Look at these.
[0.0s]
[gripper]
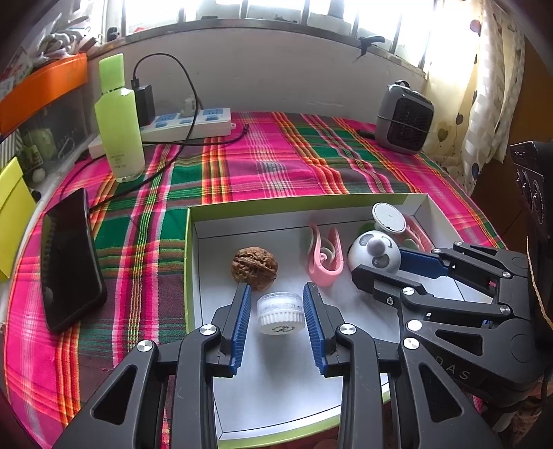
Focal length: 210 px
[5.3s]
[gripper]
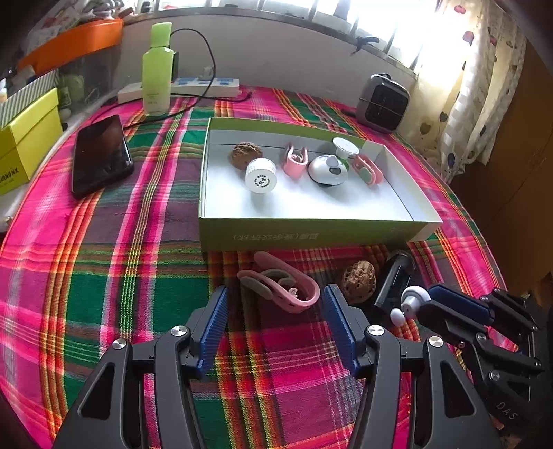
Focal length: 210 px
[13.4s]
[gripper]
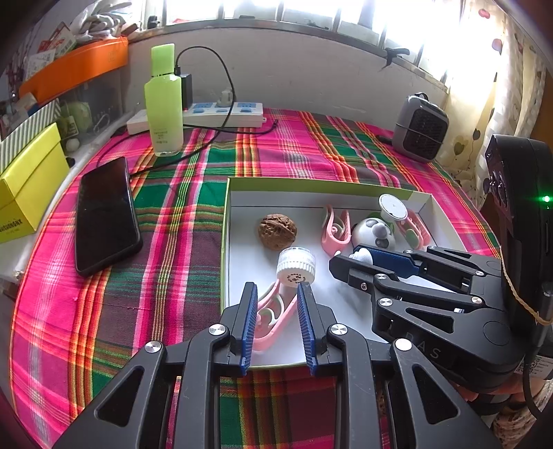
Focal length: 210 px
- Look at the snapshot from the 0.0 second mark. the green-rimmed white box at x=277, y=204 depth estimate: 15.6cm
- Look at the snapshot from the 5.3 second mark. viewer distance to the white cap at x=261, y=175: 17.1cm
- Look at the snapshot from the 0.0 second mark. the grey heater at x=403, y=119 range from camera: 29.4cm
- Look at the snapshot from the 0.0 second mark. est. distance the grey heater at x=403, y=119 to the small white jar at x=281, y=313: 38.5cm
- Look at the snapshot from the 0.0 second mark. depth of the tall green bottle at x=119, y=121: 15.5cm
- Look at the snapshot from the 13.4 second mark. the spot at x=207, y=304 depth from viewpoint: 13.9cm
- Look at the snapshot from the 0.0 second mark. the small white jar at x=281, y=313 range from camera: 10.7cm
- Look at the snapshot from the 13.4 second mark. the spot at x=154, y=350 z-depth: 6.1cm
